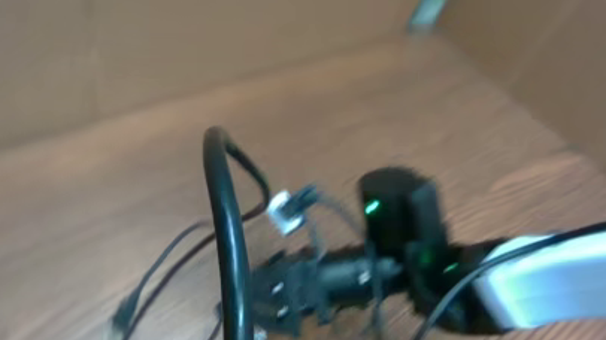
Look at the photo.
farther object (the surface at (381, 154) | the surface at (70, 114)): The surface at (381, 154).
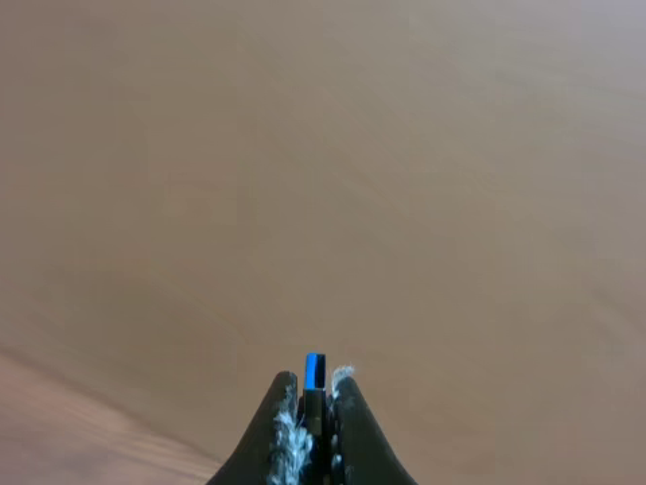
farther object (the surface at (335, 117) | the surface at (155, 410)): The surface at (155, 410).
